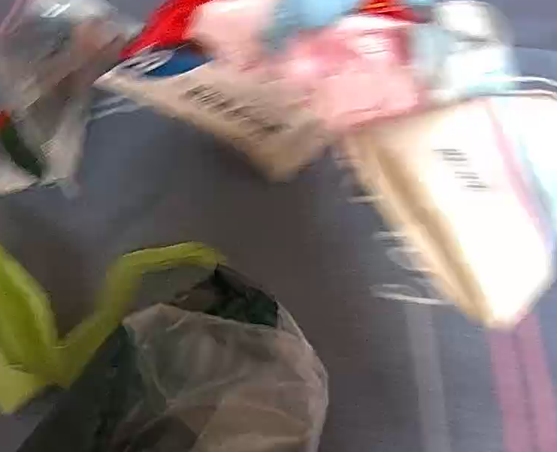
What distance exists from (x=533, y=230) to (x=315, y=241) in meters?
0.086

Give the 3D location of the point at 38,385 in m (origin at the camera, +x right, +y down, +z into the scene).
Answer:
(-0.081, 0.053, 0.135)

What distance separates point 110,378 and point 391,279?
121 mm

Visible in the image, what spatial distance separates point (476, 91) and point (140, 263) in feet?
0.526

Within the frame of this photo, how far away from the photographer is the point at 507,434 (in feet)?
0.431

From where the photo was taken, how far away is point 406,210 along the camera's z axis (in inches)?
6.99

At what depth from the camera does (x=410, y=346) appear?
15.4 centimetres

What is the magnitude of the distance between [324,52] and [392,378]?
0.495 ft

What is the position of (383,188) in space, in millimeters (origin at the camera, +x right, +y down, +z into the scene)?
(44, -16, 190)

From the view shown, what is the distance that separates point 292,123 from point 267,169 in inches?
1.02

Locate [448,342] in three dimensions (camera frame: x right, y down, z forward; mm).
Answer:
(62, 38, 155)

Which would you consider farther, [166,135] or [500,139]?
[166,135]

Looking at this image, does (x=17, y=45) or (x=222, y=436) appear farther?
(x=17, y=45)

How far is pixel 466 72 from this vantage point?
18.9cm

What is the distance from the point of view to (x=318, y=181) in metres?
0.206

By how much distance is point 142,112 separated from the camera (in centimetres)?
25.2

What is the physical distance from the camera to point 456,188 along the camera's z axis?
155mm

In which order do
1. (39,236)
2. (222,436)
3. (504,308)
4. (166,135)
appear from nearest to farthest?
1. (222,436)
2. (504,308)
3. (39,236)
4. (166,135)

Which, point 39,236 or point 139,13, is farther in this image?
point 139,13

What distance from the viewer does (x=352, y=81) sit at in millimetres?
208

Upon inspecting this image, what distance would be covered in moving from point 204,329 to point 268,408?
19 millimetres

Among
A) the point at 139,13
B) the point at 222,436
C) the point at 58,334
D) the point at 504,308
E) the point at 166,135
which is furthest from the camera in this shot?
the point at 139,13

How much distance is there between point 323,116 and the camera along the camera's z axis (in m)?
0.203
